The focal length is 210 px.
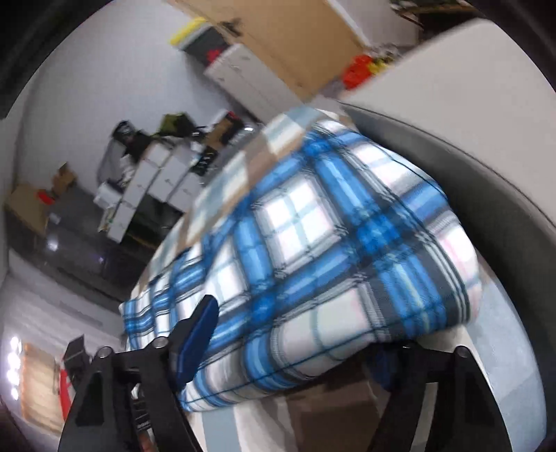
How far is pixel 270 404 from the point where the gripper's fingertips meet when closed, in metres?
0.09

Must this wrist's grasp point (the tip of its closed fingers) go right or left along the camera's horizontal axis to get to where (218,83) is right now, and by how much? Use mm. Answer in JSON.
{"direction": "left", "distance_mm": 341}

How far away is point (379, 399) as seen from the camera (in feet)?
0.29

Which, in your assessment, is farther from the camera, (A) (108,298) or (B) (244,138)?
(A) (108,298)

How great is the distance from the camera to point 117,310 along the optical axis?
184.0cm

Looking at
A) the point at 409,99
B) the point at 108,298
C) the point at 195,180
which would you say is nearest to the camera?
the point at 409,99

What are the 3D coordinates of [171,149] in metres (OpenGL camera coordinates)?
(-0.706, 0.579, -1.141)

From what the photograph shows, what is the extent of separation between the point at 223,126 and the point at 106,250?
1.33m

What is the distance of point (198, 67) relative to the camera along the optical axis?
104.6 cm

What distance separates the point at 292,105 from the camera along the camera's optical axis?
1031 mm

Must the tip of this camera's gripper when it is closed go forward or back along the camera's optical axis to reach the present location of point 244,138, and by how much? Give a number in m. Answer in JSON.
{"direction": "forward", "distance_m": 0.787}

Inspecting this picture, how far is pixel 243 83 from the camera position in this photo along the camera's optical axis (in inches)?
35.31

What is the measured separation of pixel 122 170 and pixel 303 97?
1445 mm

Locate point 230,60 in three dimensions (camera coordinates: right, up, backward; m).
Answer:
(-0.272, 0.927, -0.790)

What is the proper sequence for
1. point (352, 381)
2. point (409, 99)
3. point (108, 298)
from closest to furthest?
point (409, 99) < point (352, 381) < point (108, 298)

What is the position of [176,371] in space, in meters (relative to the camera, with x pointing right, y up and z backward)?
(-0.041, -0.050, -0.063)

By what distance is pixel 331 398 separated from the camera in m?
0.11

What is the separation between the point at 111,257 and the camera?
4.430ft

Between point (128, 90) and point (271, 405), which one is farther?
point (128, 90)

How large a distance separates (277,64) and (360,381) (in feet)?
5.57

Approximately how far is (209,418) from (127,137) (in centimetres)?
143.7

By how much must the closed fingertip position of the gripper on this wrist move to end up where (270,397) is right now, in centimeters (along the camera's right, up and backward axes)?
(-1.1, -8.6, -0.6)

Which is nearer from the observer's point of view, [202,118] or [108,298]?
[202,118]

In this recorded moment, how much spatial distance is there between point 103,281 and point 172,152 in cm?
149.2

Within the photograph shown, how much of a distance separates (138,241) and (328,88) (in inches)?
75.91

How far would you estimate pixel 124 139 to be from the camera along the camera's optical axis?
94.7cm

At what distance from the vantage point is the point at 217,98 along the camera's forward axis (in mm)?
1249
